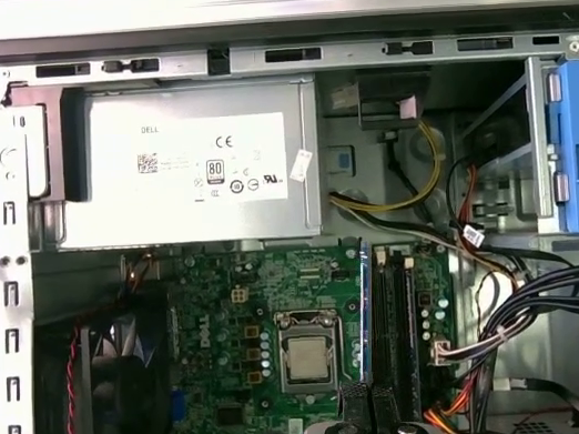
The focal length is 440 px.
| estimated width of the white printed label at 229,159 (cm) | 4.2 |
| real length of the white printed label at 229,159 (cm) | 7.7 |
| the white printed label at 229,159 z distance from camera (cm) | 21.8 |
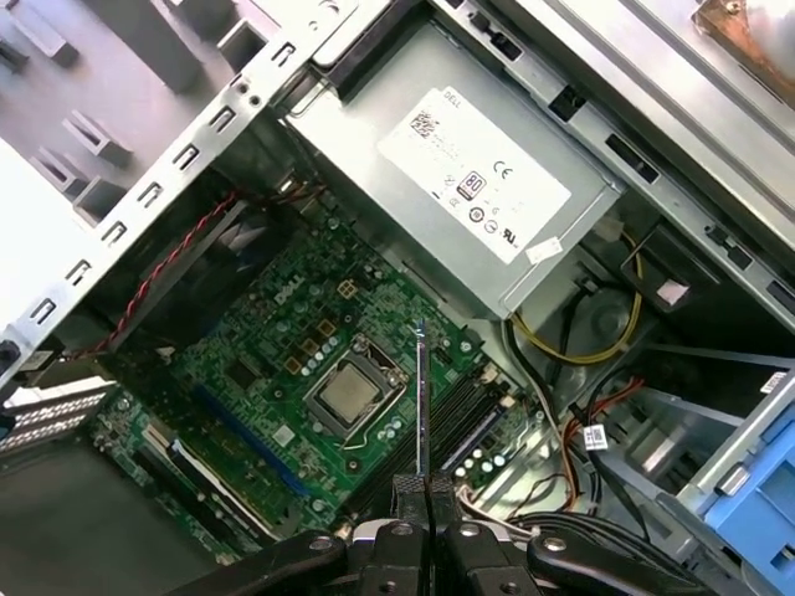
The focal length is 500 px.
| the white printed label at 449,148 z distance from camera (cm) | 21.8 |
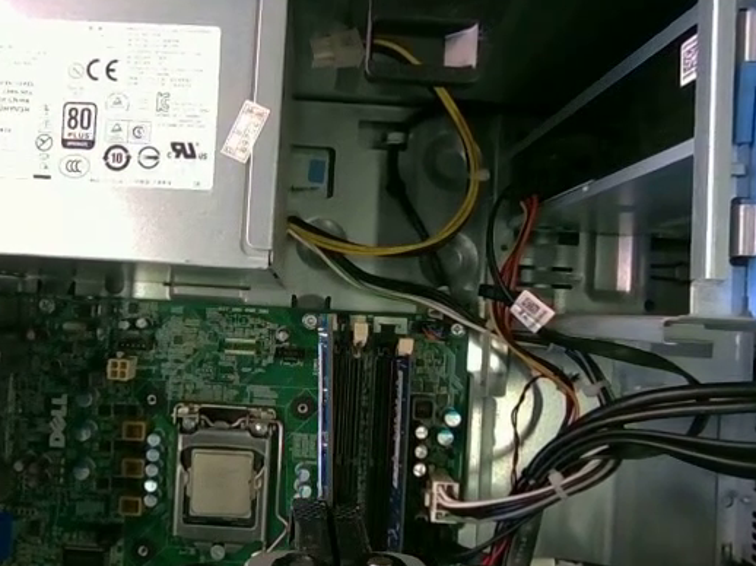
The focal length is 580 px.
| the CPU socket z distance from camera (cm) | 28.0 |
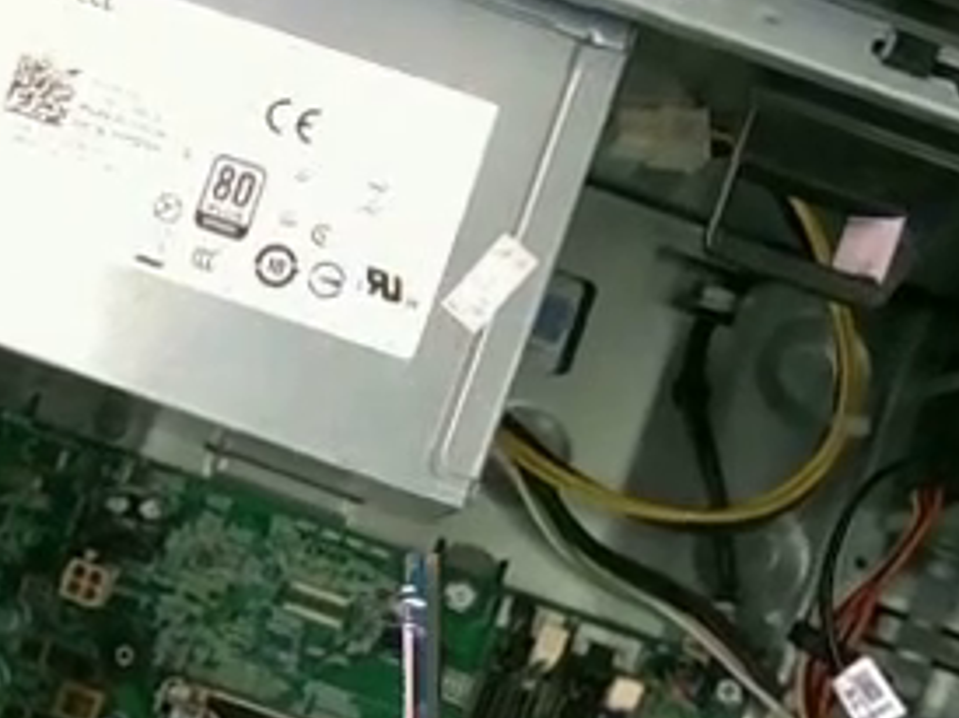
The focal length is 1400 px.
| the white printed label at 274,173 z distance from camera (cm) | 21.8 |
